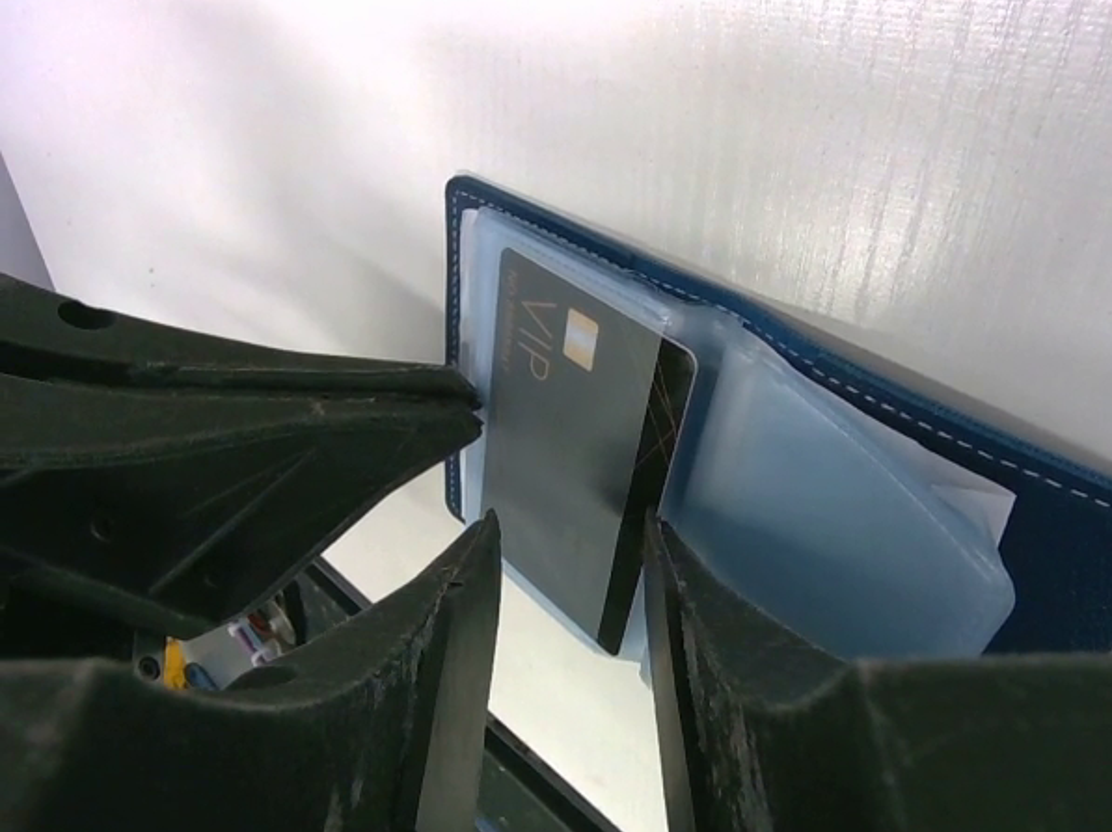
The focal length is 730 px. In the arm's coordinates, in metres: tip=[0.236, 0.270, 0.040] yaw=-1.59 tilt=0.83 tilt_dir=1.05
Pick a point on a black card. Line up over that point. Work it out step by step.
Black card: at (589, 391)
Where the gripper would land: (614, 511)
Error right in the image ≈ -0.006 m
Error up in the image ≈ 0.026 m
Image right, in the arm's axes = (cos(yaw), sin(yaw)) = (cos(-1.59), sin(-1.59)) = (-0.019, -1.000)
Image up, in the arm's axes = (-sin(yaw), cos(yaw)) = (1.000, -0.019)
Move = error right × image right + error up × image up = -0.006 × (-0.019, -1.000) + 0.026 × (1.000, -0.019) = (0.026, 0.006) m
Goal = tip + move = (0.236, 0.270) + (0.026, 0.006) = (0.262, 0.276) m
Length of the move = √(0.026² + 0.006²) = 0.027 m
Lined up before moving (within 0.02 m)? 0.027 ≥ 0.02, so no
